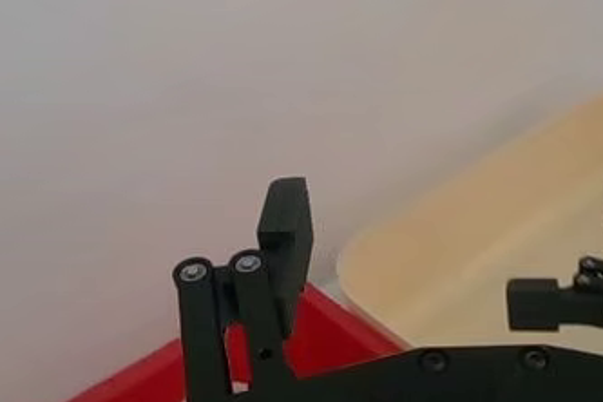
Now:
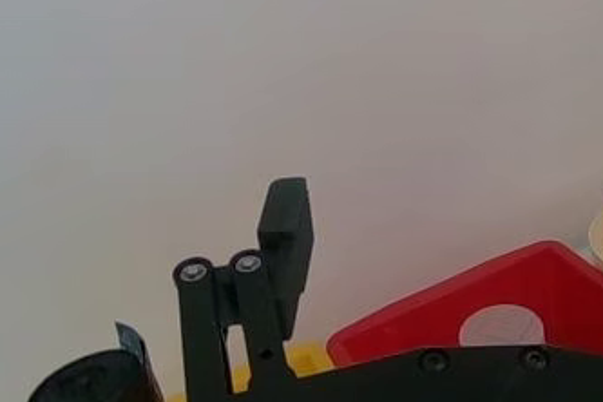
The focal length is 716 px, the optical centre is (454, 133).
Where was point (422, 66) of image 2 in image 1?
[101, 54]
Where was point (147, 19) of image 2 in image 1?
out of view
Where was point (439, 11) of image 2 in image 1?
out of view
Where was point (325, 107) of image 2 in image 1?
out of view
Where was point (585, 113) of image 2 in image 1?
[333, 106]
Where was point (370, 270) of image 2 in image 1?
[46, 333]
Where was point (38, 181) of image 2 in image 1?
out of view
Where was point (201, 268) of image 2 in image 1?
on the gripper
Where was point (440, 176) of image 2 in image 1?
[142, 198]
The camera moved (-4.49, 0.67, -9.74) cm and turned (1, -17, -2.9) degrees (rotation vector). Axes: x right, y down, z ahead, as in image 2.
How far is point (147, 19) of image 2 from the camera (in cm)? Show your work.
Match in image 1: out of view, so can't triangulate
Depth by eye ≈ 43.0 cm
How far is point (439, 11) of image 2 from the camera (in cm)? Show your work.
Match in image 1: out of view, so can't triangulate
Depth by eye ≈ 51.3 cm
